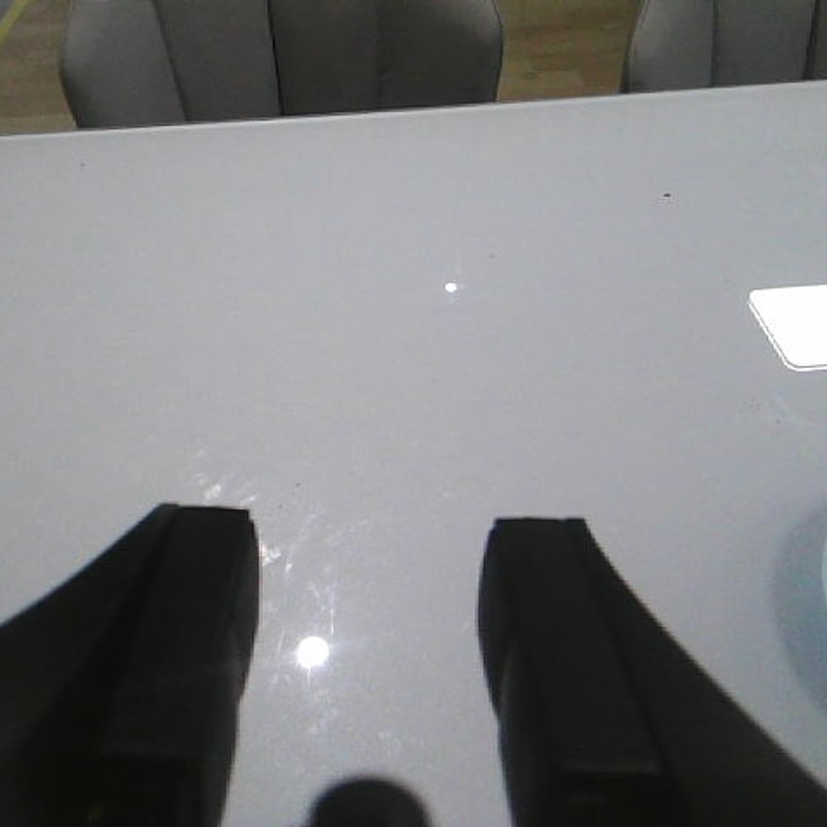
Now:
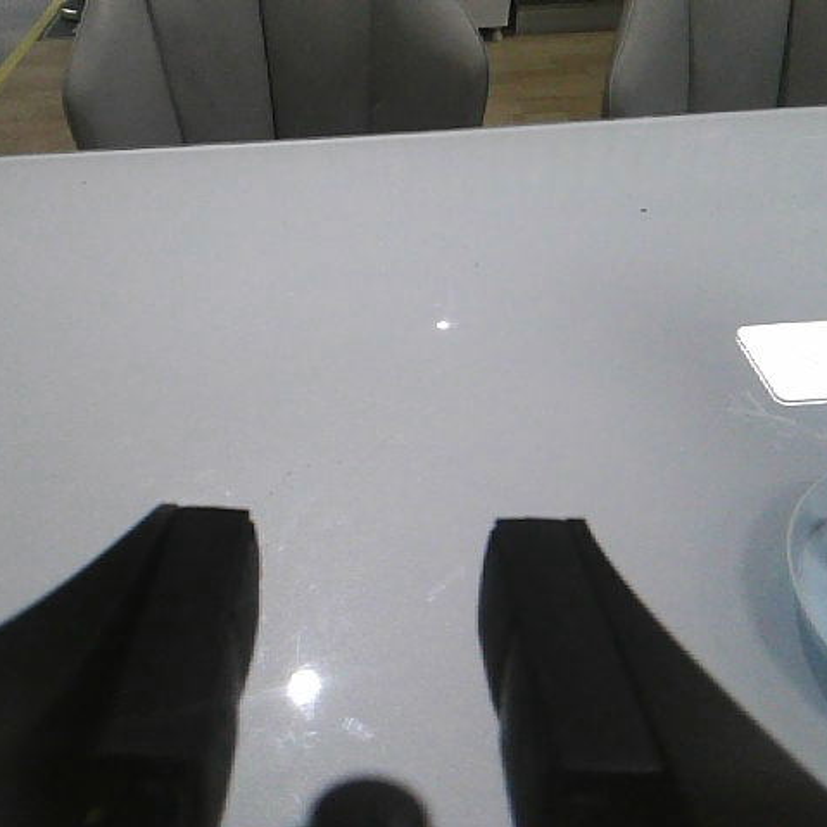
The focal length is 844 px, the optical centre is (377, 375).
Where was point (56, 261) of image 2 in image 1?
[56, 248]
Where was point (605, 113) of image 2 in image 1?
[624, 83]
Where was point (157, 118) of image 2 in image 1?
[158, 90]
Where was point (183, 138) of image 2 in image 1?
[185, 113]
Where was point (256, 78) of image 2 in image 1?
[261, 47]
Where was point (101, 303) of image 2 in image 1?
[103, 293]
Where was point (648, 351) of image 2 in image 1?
[671, 347]
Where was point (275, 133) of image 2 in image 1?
[280, 105]
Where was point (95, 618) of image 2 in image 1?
on the gripper
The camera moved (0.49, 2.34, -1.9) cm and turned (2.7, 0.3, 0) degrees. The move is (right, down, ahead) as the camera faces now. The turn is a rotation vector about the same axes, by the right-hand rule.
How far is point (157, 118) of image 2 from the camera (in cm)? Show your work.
Same point in image 1: (158, 90)
Lens distortion: small
Without the rotation = (158, 90) rotated by (-2.7, -0.3, 0) degrees = (157, 133)
Shift in y = 133 - 118 = 15 px
Pixels from centre = 133 - 375 = -242 px
Depth = (focal length * move down - pixels from centre * move ahead) / shift = (844 * 2.34 - (-242) * (-1.9)) / 15 = (1974.96 - 459.8) / 15 = 1515.16 / 15 = 101.0 cm
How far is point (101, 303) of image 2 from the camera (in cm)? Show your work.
Same point in image 1: (103, 293)
Lens distortion: small
Without the rotation = (103, 293) rotated by (-2.7, -0.3, 0) degrees = (99, 333)
Shift in y = 333 - 303 = 30 px
Pixels from centre = 333 - 375 = -42 px
Depth = (focal length * move down - pixels from centre * move ahead) / shift = (844 * 2.34 - (-42) * (-1.9)) / 30 = (1974.96 - 79.8) / 30 = 1895.16 / 30 = 63.2 cm
